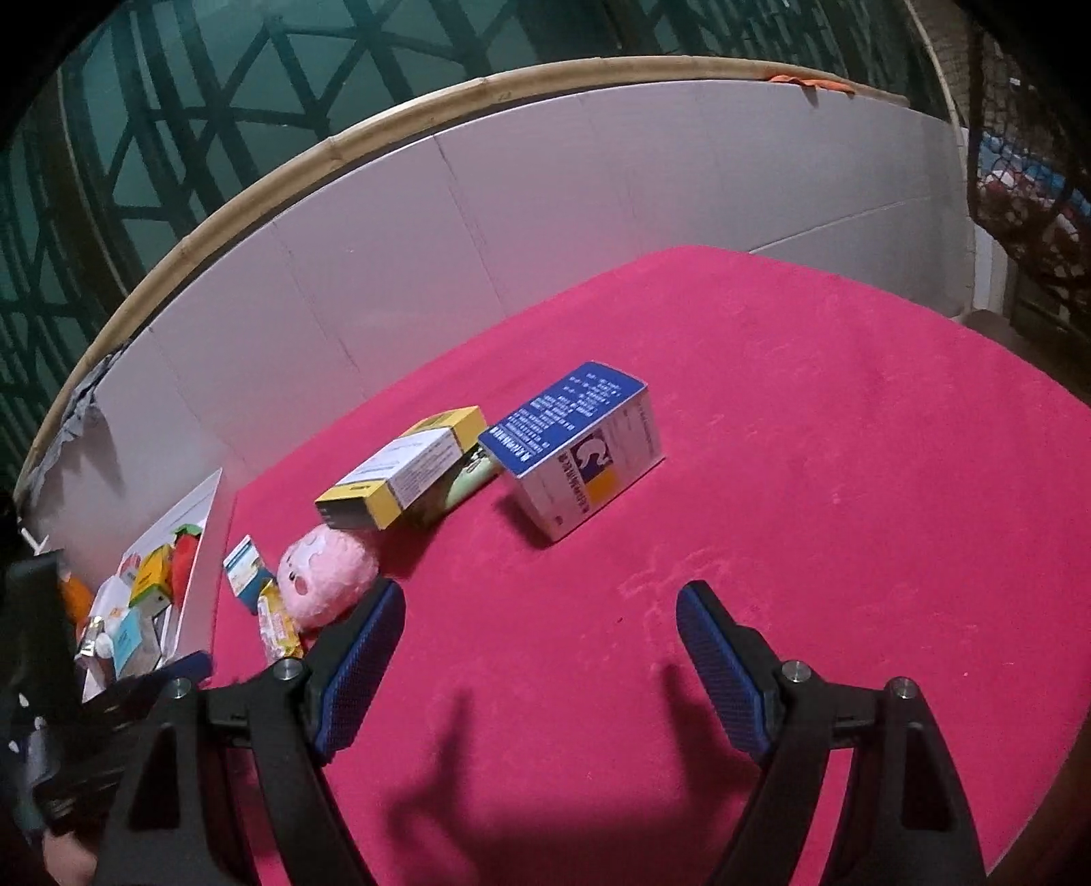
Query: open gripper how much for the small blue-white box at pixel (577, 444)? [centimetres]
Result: roughly 7.9 centimetres
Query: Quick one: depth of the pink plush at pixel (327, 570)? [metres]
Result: Approximately 0.209 metres.
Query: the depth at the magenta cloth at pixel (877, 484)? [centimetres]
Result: It's 15.5 centimetres away.
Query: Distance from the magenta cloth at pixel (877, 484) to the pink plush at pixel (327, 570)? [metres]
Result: Approximately 0.292 metres.
